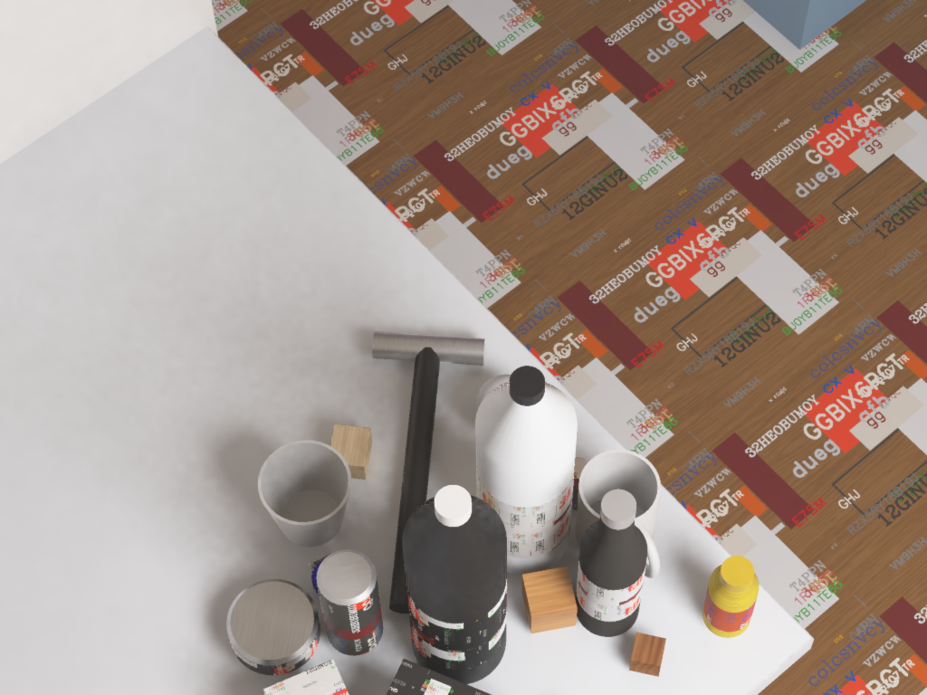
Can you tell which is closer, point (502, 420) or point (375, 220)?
point (502, 420)

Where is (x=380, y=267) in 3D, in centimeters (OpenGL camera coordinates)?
(-8.4, 8.2, -223.8)

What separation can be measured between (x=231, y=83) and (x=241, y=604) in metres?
0.613

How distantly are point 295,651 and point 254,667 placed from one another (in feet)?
0.142

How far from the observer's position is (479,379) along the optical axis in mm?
2175

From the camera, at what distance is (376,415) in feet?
7.078

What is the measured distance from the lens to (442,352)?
7.099 feet

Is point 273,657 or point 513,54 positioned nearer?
point 273,657

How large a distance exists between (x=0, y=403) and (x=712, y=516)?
3.592 ft

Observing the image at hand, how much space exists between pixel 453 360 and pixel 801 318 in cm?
100.7

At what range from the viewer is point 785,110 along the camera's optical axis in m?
3.218

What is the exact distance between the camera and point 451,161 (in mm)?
3184

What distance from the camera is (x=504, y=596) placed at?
191.7 centimetres

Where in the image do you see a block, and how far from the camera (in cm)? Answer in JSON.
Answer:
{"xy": [647, 654], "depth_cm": 200.6}

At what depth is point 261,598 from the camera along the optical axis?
2.030m

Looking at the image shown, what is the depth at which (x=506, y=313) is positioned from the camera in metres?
3.062

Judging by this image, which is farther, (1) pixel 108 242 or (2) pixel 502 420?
(1) pixel 108 242

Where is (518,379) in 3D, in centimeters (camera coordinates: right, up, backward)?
(4.6, -2.7, -182.3)
